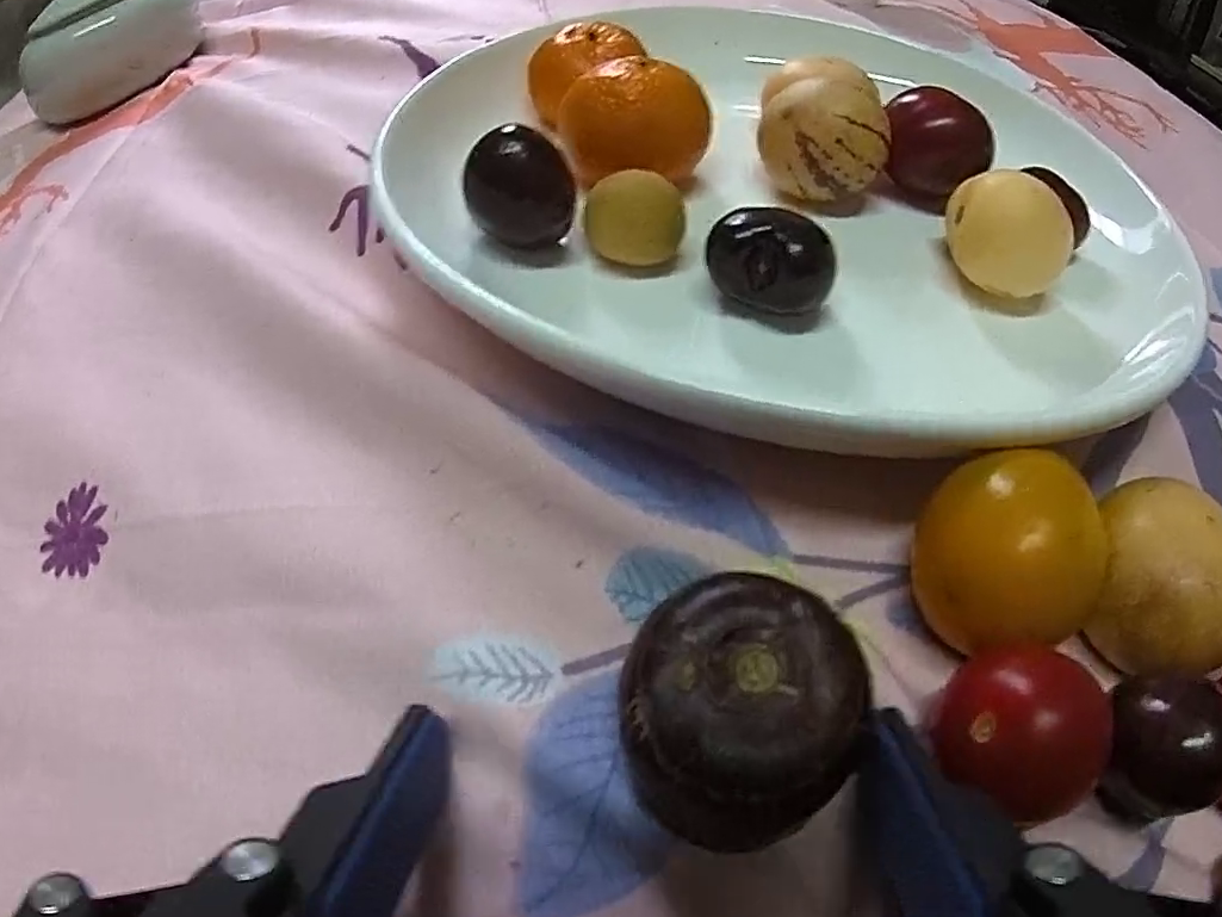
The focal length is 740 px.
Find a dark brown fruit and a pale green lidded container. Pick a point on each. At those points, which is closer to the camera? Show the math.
Dark brown fruit: pixel (748, 711), depth ≈ 10.4 cm
Pale green lidded container: pixel (109, 42), depth ≈ 28.2 cm
Comparison: 10.4 < 28.2
Answer: dark brown fruit
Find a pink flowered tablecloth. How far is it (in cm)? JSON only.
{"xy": [173, 484], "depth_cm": 15.0}
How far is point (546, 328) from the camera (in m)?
0.129
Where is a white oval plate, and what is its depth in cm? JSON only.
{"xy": [889, 378], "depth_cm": 16.7}
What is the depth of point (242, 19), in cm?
37.9
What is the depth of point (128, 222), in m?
0.219
